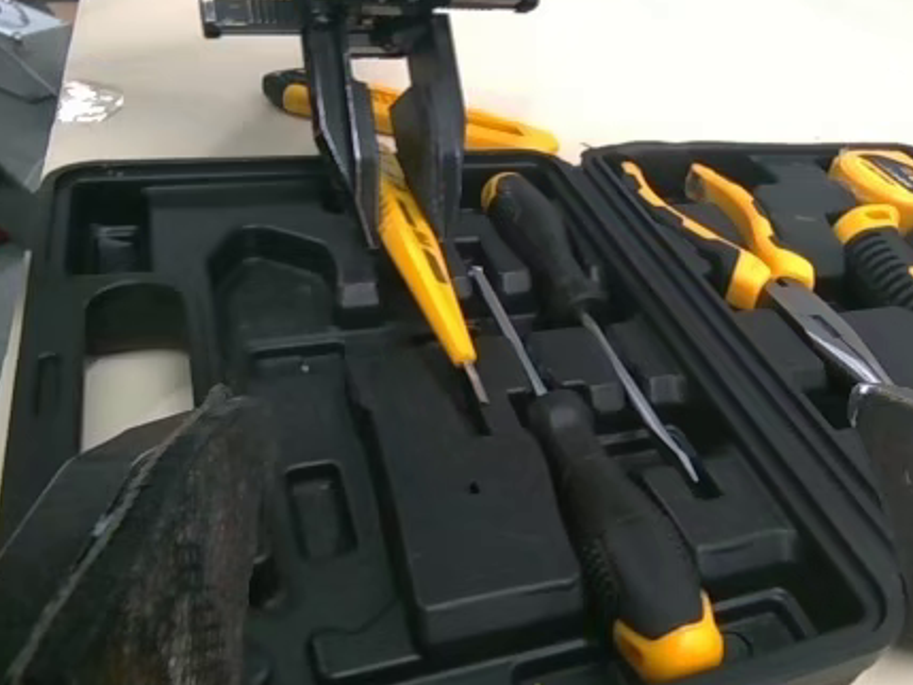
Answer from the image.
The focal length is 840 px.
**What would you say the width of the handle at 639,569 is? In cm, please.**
2.2cm.

